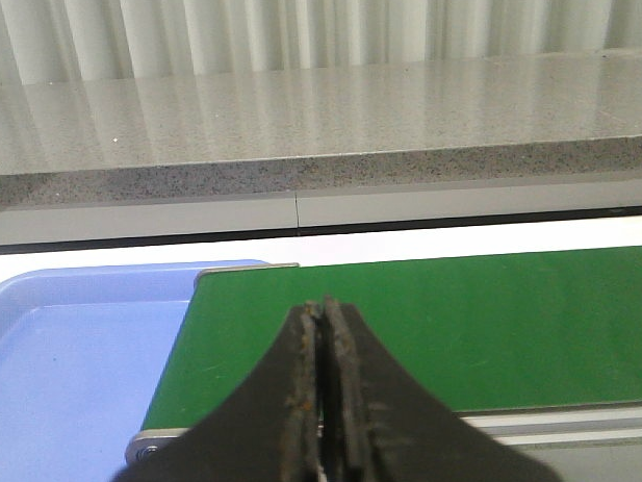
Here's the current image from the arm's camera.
* **the blue tray located at 68,359 range from camera:** 41.1 cm
* **camera distance point 614,269 minus point 454,341:** 5.7 cm
* **greater camera distance (point 337,319, point 608,299):** point 608,299
* **direct distance point 337,319–the blue tray located at 68,359:** 37.7 cm
* **distance camera to point 598,234:** 52.1 cm
* **point 543,183 camera distance:** 56.6 cm
* **measured depth of point 593,194:** 57.6 cm
* **estimated 3D distance, point 543,183 to point 593,194:** 6.1 cm
